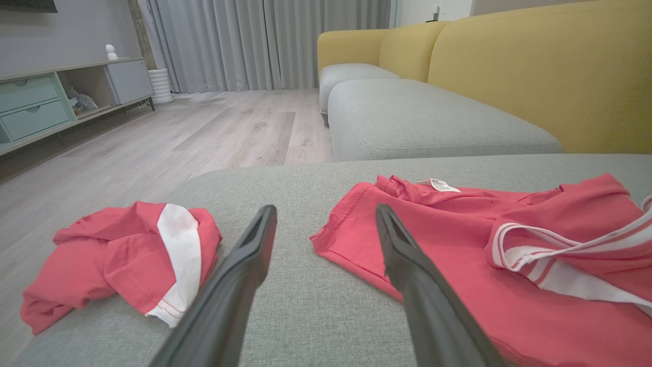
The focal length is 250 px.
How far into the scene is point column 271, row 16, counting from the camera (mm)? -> ~3119 millimetres
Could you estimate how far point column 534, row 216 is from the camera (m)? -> ~0.201 metres
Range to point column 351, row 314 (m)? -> ~0.194 metres
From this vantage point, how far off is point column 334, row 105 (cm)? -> ~123.3 centimetres
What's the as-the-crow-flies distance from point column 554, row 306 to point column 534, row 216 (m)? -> ~0.069 metres
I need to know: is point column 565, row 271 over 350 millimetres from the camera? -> no
